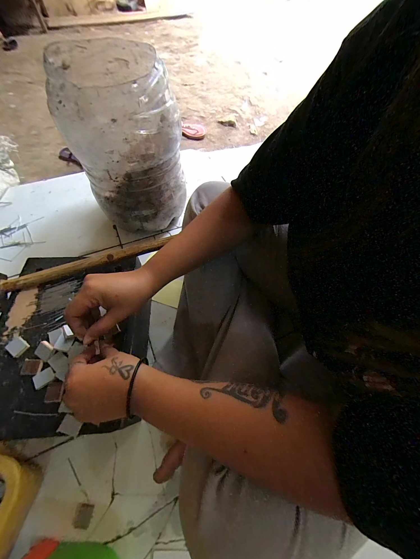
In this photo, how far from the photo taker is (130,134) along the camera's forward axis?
1.146 ft

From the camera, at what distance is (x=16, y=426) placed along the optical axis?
256mm

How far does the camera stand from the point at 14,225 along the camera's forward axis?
0.593m

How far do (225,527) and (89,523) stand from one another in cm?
27.5

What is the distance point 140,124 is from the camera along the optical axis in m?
0.352

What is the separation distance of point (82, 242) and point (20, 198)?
30.2cm

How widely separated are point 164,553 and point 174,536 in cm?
2.1

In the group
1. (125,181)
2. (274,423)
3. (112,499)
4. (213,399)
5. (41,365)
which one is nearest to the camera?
(274,423)

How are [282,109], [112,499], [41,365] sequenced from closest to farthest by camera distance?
[41,365], [112,499], [282,109]

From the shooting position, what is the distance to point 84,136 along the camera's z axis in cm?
34.8

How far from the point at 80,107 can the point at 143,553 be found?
68.2 cm

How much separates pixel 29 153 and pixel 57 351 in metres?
1.126

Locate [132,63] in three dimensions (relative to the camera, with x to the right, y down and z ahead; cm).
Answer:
(-16.5, -45.8, 43.0)

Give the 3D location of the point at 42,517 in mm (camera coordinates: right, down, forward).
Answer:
(-252, 358, 306)

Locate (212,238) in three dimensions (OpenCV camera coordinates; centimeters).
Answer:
(0.4, -6.3, 31.0)

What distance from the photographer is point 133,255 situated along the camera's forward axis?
364mm

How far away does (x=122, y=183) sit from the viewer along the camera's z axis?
0.431 m

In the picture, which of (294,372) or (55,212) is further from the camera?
(55,212)

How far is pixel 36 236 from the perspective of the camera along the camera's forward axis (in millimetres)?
576

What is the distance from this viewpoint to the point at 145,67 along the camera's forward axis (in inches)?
17.01

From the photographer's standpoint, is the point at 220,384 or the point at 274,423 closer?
the point at 274,423

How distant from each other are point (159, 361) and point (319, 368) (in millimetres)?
282

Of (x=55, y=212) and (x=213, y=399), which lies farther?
(x=55, y=212)
